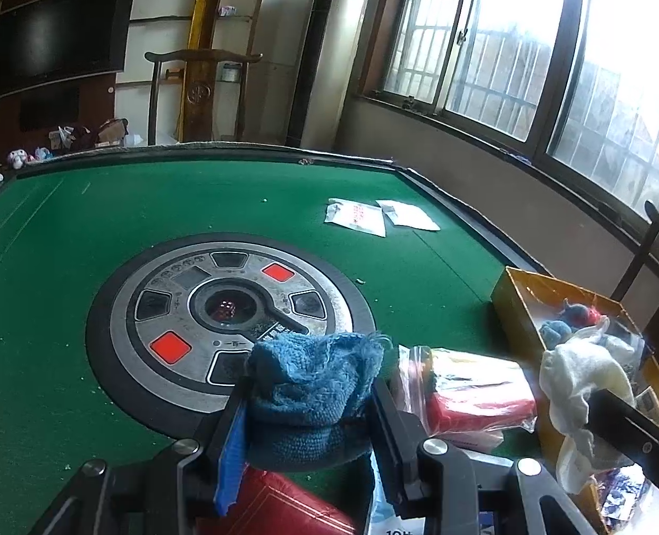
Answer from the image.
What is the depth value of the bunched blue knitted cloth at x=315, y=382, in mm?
94

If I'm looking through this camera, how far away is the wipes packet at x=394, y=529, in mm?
101

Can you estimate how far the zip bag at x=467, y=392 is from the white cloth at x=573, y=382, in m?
0.082

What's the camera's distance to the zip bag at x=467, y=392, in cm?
16.7

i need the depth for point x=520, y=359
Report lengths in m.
0.247

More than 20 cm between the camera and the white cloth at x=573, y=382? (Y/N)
N

